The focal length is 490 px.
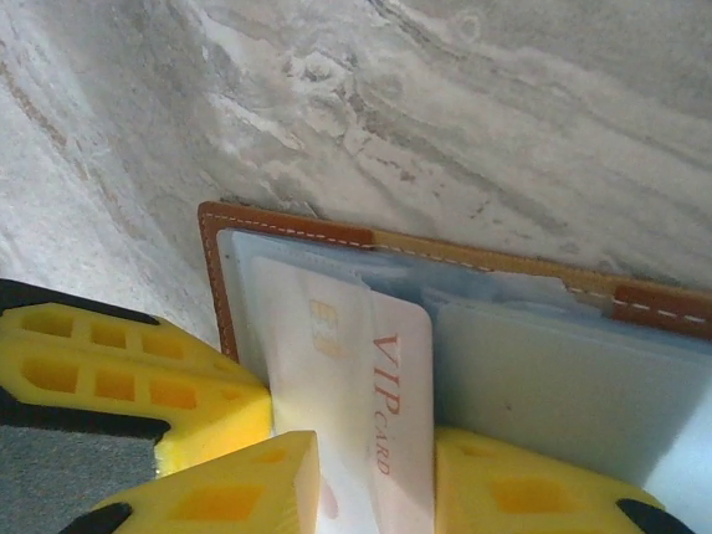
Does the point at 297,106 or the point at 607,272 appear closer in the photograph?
the point at 607,272

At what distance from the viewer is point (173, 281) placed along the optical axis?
159 mm

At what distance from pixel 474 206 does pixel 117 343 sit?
0.296 feet

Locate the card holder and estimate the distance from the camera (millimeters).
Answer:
(292, 222), 107 millimeters

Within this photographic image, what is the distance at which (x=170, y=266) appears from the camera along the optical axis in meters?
0.157

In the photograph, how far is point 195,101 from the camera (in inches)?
4.73

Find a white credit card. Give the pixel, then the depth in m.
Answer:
[398, 340], 0.082 m

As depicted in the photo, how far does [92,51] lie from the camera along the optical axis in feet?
0.480

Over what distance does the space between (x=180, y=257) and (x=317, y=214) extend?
6.6cm

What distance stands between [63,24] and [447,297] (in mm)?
151

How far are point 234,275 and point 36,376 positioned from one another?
0.046 metres

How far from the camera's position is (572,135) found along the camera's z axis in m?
0.066

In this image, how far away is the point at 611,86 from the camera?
2.40 inches

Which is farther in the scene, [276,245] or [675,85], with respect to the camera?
[276,245]

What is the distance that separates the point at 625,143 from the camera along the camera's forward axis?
62 mm

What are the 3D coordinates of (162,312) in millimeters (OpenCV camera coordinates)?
(-68, 16, 173)

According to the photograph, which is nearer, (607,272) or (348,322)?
(607,272)

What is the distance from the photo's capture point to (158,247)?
6.25 inches

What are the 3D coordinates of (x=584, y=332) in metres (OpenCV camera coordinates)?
(0.032, 0.009, 0.066)
